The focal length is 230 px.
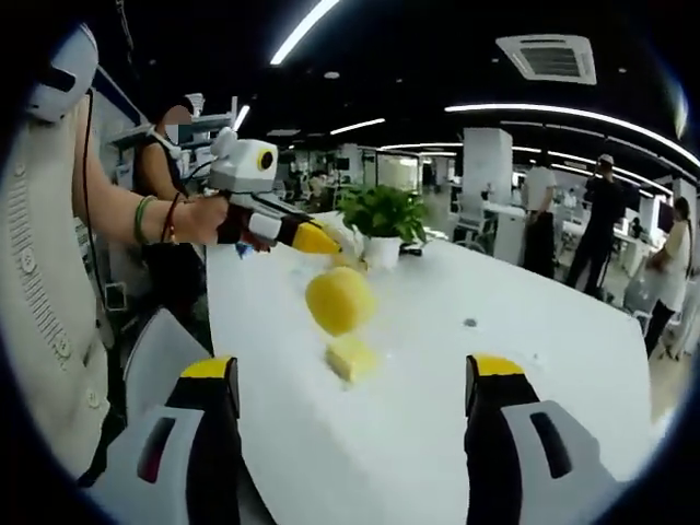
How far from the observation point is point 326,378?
40.6 cm

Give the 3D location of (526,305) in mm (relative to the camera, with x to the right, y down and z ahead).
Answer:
(586, 158, 601)

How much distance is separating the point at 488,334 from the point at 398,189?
1.901 ft

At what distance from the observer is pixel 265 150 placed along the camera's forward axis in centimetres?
23.3

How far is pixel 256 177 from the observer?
0.242 metres

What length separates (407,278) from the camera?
826mm

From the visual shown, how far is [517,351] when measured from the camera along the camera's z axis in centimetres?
42.2

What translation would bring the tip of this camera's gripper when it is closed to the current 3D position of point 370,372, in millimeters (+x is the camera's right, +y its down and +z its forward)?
(25, 174, 296)

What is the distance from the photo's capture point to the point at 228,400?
0.226 feet

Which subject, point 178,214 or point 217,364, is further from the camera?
point 178,214

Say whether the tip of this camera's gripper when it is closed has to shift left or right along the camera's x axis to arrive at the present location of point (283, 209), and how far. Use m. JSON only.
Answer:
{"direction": "left", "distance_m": 0.092}

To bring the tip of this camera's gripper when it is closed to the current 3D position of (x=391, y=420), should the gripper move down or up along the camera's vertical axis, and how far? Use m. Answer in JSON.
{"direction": "down", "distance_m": 0.216}

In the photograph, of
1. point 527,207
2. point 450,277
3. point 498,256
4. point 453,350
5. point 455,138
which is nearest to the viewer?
point 453,350

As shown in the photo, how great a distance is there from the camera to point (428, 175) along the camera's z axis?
5372mm

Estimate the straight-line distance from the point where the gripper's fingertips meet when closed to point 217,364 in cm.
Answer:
8.6

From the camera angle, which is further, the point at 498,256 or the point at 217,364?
the point at 498,256

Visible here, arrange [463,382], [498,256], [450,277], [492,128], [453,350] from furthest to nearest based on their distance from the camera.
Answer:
[492,128]
[498,256]
[450,277]
[453,350]
[463,382]

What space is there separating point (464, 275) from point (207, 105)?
467.3 cm

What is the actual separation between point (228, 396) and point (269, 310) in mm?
599

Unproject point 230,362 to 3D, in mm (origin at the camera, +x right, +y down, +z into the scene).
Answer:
(-60, 51, 94)

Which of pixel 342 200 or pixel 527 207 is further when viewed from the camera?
pixel 527 207

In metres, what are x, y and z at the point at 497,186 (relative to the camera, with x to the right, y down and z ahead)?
(3.319, -1.653, 4.345)

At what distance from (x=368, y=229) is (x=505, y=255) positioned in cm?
285.4

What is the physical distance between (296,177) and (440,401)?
20.536 feet

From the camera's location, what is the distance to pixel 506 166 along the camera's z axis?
4.241 m

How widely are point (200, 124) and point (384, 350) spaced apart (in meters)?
2.515

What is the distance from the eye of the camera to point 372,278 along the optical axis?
32.53 inches
